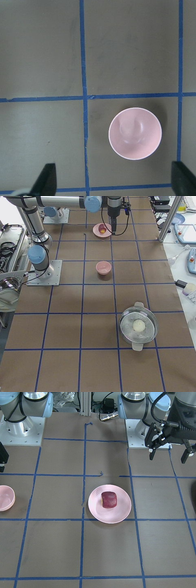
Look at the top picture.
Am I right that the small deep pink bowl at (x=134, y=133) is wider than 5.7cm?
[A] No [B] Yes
B

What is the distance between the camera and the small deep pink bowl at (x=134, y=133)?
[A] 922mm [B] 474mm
B

